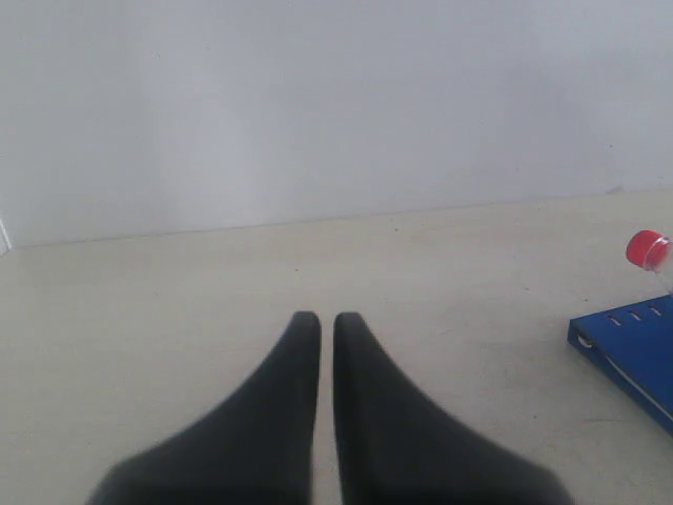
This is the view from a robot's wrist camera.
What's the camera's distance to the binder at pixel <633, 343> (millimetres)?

398 mm

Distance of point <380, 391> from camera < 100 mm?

Yep

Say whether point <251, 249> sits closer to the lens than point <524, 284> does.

Nope

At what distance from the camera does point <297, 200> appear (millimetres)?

678 mm

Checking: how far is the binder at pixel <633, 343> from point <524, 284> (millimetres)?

129 mm

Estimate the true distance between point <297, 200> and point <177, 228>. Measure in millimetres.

162 mm

